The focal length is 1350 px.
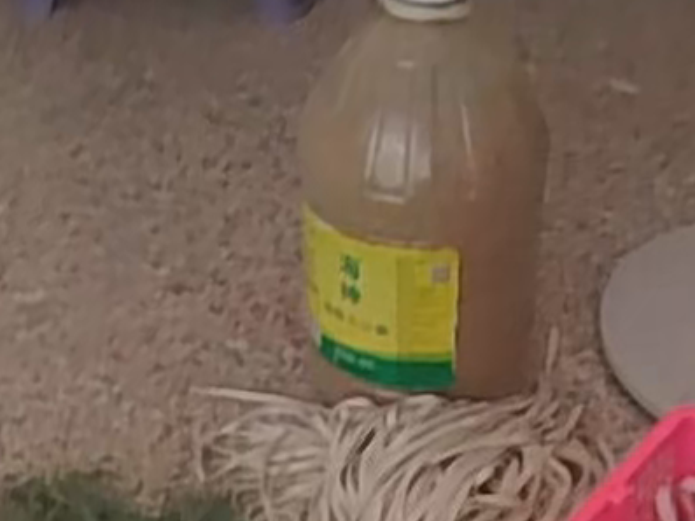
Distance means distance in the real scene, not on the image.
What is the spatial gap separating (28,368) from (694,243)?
81.8cm

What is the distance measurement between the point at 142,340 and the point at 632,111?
1.108 m

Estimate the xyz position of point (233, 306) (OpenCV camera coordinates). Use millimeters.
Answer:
(-119, 49, 1424)

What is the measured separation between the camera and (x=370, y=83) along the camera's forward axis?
1.110 metres

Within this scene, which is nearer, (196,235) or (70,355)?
(70,355)

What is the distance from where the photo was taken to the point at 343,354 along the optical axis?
3.989ft

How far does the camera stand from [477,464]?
1.126m

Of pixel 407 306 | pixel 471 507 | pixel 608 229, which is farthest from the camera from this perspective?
pixel 608 229

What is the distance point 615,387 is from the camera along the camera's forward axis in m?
1.395

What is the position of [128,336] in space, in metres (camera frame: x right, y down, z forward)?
(-0.213, 0.075, 1.332)

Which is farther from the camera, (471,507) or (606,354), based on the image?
(606,354)

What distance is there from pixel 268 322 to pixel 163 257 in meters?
0.138

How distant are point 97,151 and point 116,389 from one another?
0.404 m

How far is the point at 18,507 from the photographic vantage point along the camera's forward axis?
3.461 feet

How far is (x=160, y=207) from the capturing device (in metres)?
1.544

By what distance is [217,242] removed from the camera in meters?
1.510

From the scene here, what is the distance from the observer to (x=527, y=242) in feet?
4.071

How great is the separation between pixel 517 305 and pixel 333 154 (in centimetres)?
25.0

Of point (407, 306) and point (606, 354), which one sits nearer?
point (407, 306)

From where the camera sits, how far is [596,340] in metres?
1.458

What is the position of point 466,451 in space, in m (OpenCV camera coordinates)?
(0.101, 0.162, 1.136)

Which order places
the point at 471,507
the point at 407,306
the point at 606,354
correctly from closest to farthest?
the point at 471,507 → the point at 407,306 → the point at 606,354

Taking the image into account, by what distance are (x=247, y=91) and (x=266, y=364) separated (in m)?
0.592
